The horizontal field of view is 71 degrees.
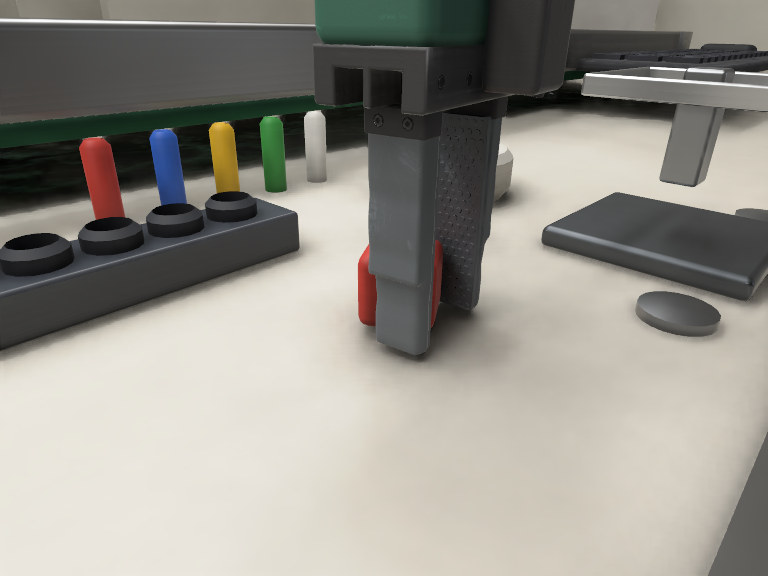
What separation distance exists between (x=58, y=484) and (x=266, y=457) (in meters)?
0.067

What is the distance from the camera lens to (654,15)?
3.509 meters

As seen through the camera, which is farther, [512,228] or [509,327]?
[512,228]

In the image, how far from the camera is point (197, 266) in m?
0.308

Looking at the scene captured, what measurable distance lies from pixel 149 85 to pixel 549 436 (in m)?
0.389

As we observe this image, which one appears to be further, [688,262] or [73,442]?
[688,262]

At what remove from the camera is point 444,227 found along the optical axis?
0.892 feet

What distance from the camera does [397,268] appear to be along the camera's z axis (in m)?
0.223

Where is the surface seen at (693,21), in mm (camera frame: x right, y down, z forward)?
(888, -765, 1536)

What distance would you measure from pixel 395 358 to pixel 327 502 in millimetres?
87

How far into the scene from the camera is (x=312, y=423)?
0.676 ft

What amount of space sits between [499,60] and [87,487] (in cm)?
20.2

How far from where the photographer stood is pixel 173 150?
406 millimetres

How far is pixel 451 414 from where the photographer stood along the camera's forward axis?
0.212 meters

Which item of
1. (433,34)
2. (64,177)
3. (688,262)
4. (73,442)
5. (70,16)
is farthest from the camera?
(70,16)

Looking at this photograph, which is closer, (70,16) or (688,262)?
(688,262)

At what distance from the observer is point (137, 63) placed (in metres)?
0.405

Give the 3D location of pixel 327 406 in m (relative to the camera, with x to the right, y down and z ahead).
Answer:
(-0.023, 0.048, 0.216)

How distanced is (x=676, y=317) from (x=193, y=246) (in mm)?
261

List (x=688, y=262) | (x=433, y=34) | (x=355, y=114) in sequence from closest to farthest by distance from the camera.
(x=433, y=34), (x=688, y=262), (x=355, y=114)

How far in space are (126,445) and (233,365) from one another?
0.058m

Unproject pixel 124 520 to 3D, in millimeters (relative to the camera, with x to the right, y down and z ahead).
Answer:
(-80, 72, 165)

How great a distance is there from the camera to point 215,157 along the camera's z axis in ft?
1.447
